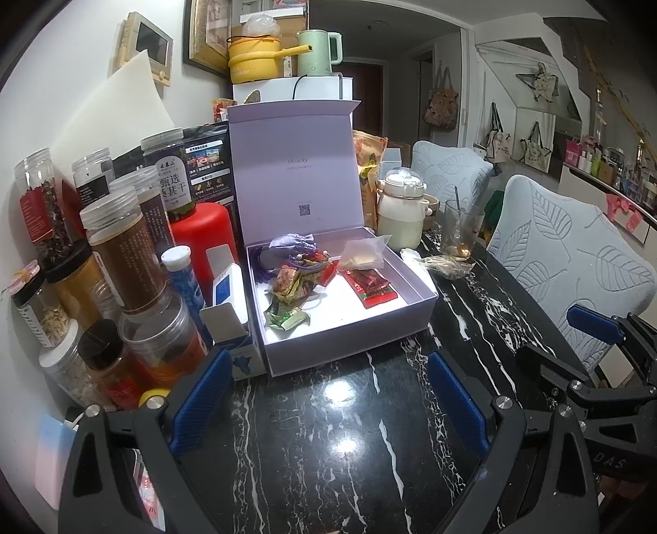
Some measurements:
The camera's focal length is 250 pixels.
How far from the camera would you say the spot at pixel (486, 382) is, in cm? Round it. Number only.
25

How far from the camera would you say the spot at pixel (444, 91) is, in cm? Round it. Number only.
162

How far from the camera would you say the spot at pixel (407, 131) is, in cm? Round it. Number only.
288

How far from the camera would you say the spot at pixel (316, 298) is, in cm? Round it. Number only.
39

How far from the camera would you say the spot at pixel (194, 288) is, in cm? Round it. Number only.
25

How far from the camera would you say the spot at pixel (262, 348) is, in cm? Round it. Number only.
30

